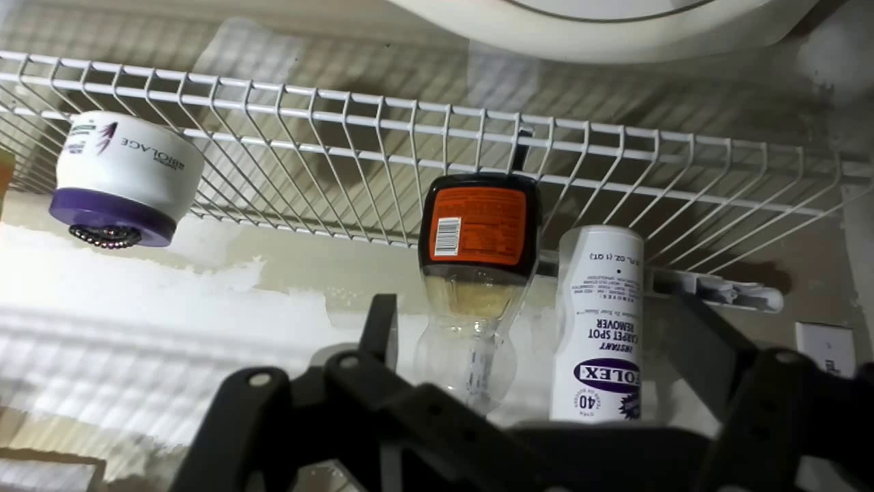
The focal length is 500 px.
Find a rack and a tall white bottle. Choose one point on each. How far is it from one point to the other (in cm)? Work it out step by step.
Rack: pixel (287, 89), depth: about 37.8 cm
Tall white bottle: pixel (601, 322), depth: about 43.8 cm
Offset in the image plane: about 31.6 cm
Depth offset = 43.8 - 37.8 = 6.0 cm
Total distance = sqrt(offset in the image plane^2 + depth offset^2) = sqrt(31.6^2 + 6.0^2) = 32.2 cm
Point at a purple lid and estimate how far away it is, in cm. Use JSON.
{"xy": [109, 212], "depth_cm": 38.3}
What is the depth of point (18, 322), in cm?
64.9
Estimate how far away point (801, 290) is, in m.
0.660
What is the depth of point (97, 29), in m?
0.785
